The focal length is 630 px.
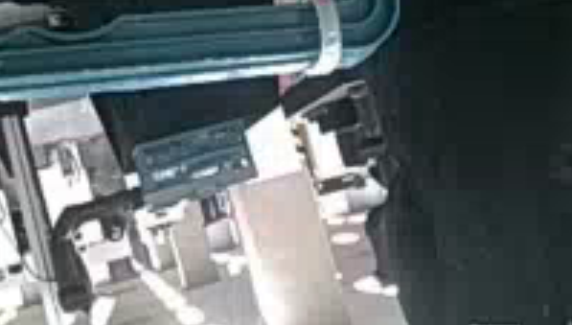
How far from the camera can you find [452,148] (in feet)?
3.58

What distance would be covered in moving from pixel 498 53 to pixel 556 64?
0.08 meters

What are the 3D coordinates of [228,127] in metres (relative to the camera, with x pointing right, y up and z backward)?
(-0.241, 0.142, -2.526)

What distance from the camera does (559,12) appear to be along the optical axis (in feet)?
3.39

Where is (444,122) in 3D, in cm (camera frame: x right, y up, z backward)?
(26.0, 7.0, -109.9)

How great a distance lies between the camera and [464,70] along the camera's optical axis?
1.07m

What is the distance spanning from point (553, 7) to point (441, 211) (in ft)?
1.23

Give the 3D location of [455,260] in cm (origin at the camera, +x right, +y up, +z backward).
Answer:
(28.0, -16.4, -111.6)

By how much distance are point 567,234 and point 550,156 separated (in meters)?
0.12

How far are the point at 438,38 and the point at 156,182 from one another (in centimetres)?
149.3

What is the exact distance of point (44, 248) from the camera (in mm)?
2554

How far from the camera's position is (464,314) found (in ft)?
3.67

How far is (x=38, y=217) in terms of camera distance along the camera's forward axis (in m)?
2.60

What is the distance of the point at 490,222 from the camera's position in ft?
3.50

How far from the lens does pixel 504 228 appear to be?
1.06 m

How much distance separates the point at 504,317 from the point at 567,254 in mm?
143

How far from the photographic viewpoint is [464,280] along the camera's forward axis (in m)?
1.11
